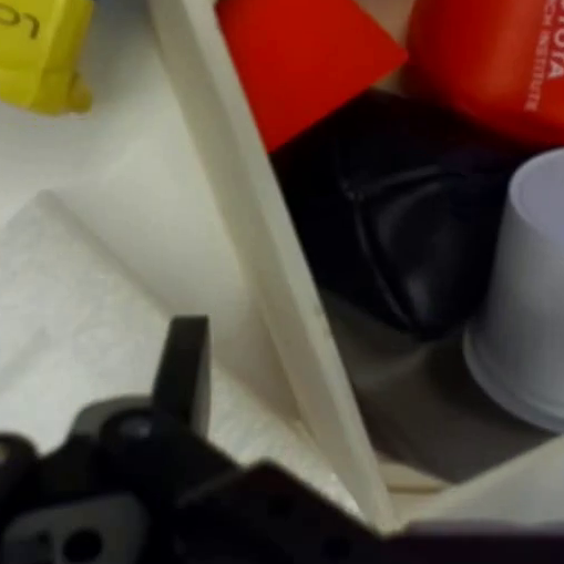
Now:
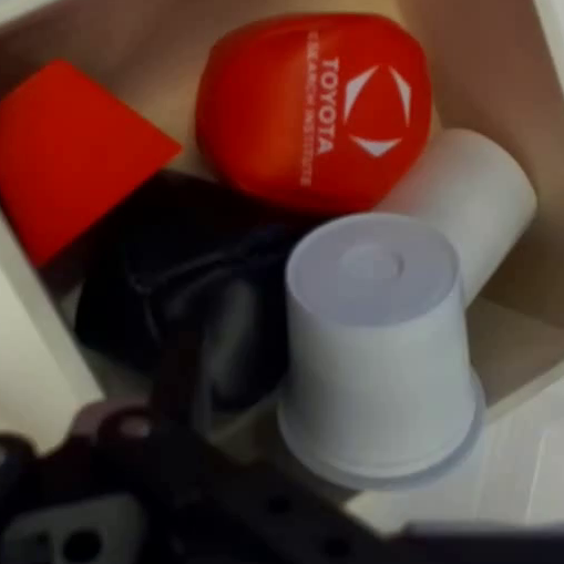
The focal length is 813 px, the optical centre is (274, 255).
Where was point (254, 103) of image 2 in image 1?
[482, 26]
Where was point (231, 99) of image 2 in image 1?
[455, 23]
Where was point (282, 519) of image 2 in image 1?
on the gripper
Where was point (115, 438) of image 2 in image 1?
on the gripper
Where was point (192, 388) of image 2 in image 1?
on the gripper
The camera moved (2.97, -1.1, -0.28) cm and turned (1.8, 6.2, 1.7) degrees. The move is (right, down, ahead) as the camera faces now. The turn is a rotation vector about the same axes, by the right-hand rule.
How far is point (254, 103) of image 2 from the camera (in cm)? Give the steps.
Same point in image 1: (482, 26)
Lens distortion: small
Corrected for the turn = (482, 26) rotated by (-1.8, -6.2, -1.7) degrees = (383, 53)
Shift in x = 383 - 254 = 129 px
Pixels from centre = 383 - 274 = 109 px
Depth = (focal length * move right - pixels from centre * move ahead) / shift = (813 * 2.97 - 109 * (-0.28)) / 129 = (2414.61 - (-30.52)) / 129 = 2445.13 / 129 = 19.0 cm
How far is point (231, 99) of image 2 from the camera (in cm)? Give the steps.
Same point in image 1: (455, 23)
Lens distortion: small
Corrected for the turn = (455, 23) rotated by (-1.8, -6.2, -1.7) degrees = (357, 50)
Shift in x = 357 - 231 = 126 px
Pixels from centre = 357 - 274 = 83 px
Depth = (focal length * move right - pixels from centre * move ahead) / shift = (813 * 2.97 - 83 * (-0.28)) / 126 = (2414.61 - (-23.24)) / 126 = 2437.85 / 126 = 19.3 cm
